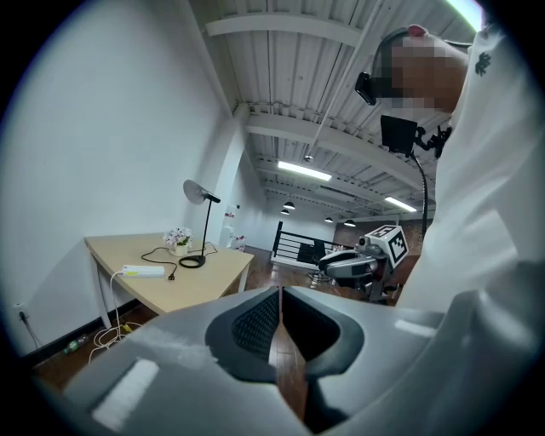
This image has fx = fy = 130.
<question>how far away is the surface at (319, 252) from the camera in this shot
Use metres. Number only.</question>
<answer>2.82</answer>
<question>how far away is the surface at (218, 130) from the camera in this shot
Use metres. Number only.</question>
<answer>1.59</answer>
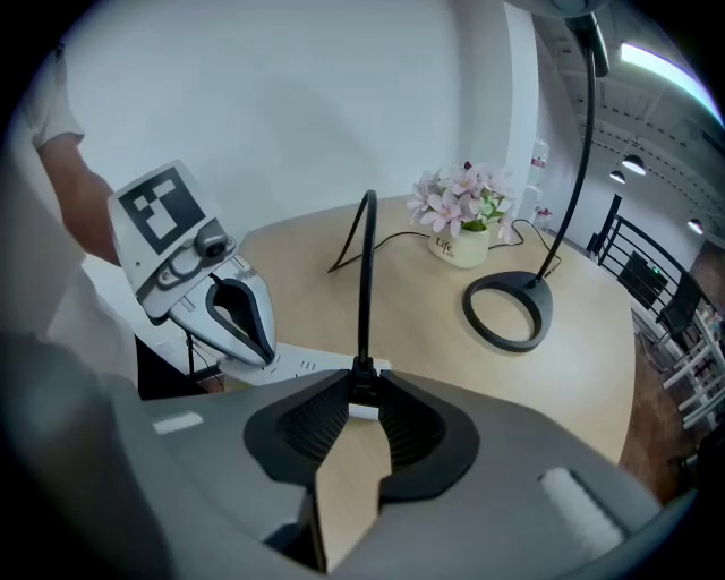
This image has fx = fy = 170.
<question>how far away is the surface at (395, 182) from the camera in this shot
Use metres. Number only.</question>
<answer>0.74</answer>
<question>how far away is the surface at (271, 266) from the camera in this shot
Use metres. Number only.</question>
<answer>0.37</answer>
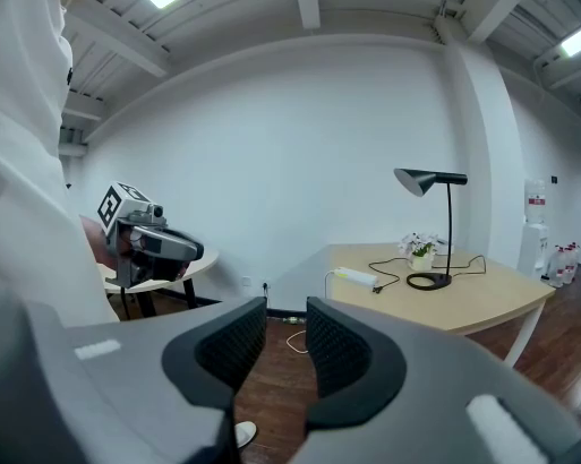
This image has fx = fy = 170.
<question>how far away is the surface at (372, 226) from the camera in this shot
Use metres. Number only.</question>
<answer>1.27</answer>
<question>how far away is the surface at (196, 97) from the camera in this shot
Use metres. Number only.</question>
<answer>1.33</answer>
